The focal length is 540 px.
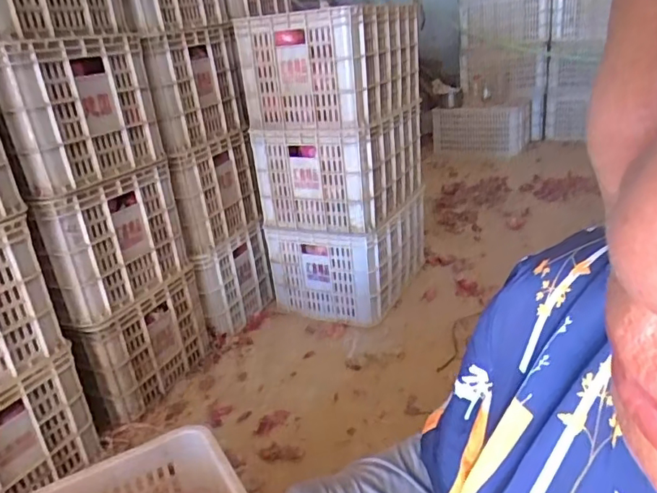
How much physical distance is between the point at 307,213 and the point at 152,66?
1.757 feet

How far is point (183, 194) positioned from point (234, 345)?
0.442 m

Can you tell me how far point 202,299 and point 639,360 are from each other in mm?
1415

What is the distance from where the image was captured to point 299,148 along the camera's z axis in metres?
1.390

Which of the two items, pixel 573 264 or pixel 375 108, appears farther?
pixel 375 108

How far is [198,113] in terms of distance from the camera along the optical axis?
1.388 meters

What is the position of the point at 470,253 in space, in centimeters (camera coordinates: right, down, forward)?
(50.0, 2.4, 188.7)

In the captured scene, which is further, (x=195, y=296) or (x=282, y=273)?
(x=282, y=273)

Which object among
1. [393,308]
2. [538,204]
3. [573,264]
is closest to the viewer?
[573,264]

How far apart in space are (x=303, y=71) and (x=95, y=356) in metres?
0.812

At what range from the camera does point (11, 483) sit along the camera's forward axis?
1.020 m

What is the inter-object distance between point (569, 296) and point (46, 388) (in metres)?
1.076

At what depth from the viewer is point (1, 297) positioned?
984 millimetres

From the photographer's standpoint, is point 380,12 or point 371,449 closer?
point 371,449

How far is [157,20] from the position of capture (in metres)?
1.294

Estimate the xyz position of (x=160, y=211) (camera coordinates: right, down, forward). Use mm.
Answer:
(-406, -85, 1294)

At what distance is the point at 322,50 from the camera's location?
1.241 m

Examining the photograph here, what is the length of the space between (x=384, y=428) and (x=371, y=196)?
1.893 ft

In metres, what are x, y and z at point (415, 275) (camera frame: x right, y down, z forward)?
(0.276, 0.091, 1.707)

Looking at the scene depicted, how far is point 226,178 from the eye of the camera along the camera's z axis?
1500 millimetres

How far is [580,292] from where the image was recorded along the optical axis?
0.867 ft

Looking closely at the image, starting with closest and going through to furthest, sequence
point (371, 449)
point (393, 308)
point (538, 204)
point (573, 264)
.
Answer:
point (573, 264)
point (371, 449)
point (393, 308)
point (538, 204)

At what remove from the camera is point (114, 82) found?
1189 mm
